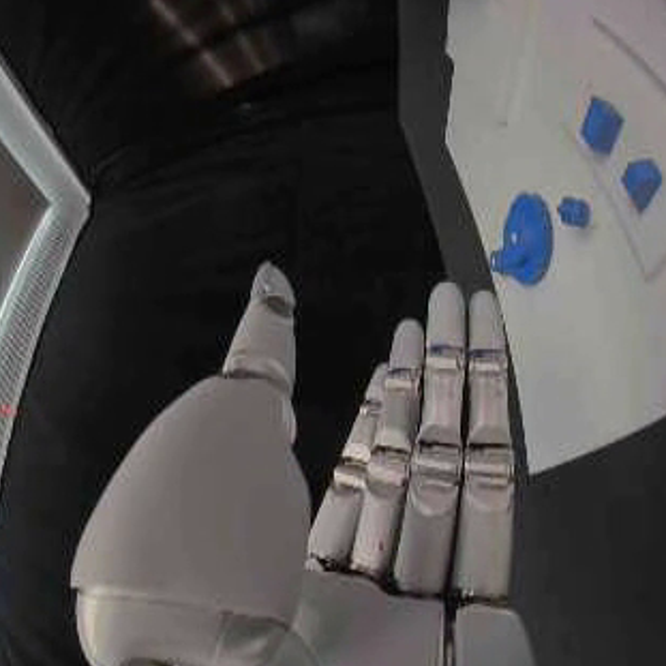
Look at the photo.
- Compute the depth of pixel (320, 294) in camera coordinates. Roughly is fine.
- Pixel (320, 294) sits about 0.68 metres away.
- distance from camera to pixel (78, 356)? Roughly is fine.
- Looks like 0.74 metres.
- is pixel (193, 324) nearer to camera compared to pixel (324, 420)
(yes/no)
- No
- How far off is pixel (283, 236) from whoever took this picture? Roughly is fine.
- Depth: 0.76 metres.
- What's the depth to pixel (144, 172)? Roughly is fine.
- 1.08 metres from the camera.
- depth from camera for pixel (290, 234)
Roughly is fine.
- 0.76 metres or so.
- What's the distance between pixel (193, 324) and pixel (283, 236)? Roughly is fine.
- roughly 0.30 metres
